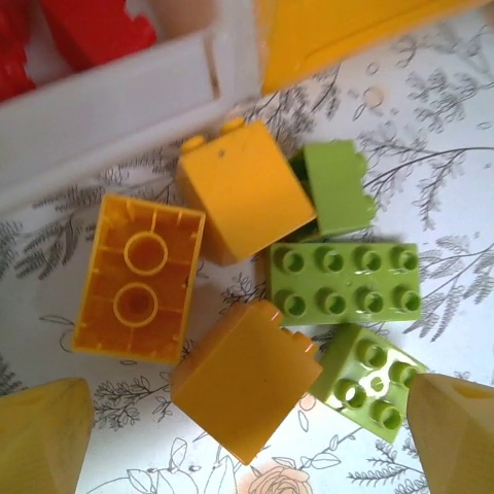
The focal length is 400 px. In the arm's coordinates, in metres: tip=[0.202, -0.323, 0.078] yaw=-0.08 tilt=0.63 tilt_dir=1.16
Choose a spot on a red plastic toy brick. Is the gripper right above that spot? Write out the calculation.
Red plastic toy brick: pixel (93, 33)
Spot straight below the gripper: (226, 373)
Gap right in the picture ≈ -0.041 m
Gap up in the picture ≈ 0.104 m
Picture right, in the arm's axes = (cos(yaw), sin(yaw)) = (cos(-0.08), sin(-0.08)) = (0.997, -0.080)
Picture up, in the arm's axes = (-sin(yaw), cos(yaw)) = (0.080, 0.997)
Move = gap right * picture right + gap up * picture up = -0.041 * (0.997, -0.080) + 0.104 * (0.080, 0.997) = (-0.033, 0.107) m
Target = tip + move = (0.202, -0.323) + (-0.033, 0.107) = (0.169, -0.216) m
Distance to move = sqrt((-0.033)^2 + 0.107^2) = 0.112 m
Lined up (within 0.02 m)? 0.112 >= 0.02, so no
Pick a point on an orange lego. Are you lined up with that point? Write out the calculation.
Orange lego: pixel (146, 247)
Spot straight below the gripper: (226, 373)
Gap right in the picture ≈ -0.024 m
Gap up in the picture ≈ 0.039 m
Picture right, in the arm's axes = (cos(yaw), sin(yaw)) = (cos(-0.08), sin(-0.08)) = (0.997, -0.080)
Picture up, in the arm's axes = (-sin(yaw), cos(yaw)) = (0.080, 0.997)
Move = gap right * picture right + gap up * picture up = -0.024 * (0.997, -0.080) + 0.039 * (0.080, 0.997) = (-0.021, 0.041) m
Target = tip + move = (0.202, -0.323) + (-0.021, 0.041) = (0.181, -0.282) m
Distance to move = sqrt((-0.021)^2 + 0.041^2) = 0.046 m
Lined up (within 0.02 m)? 0.046 >= 0.02, so no
